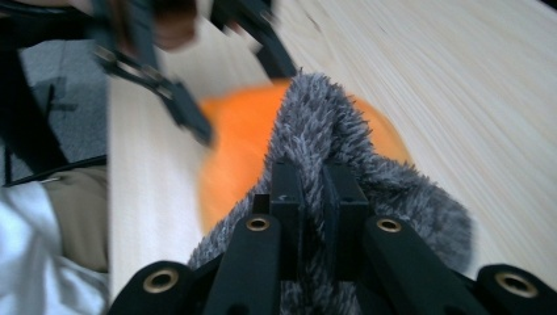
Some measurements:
Q: hey which is further back, the spot at (104, 298) or the plush at (233, 146)
A: The spot at (104, 298)
Q: How far away does the spot at (318, 219) sit from the point where this was shot? Answer in metres.
A: ~0.079 meters
Q: Estimate the distance from the camera to the spot at (50, 79). Answer in metres.
A: ~1.288 meters
Q: What is the depth value of the spot at (410, 120)? Answer in metres.
A: ~0.288 meters
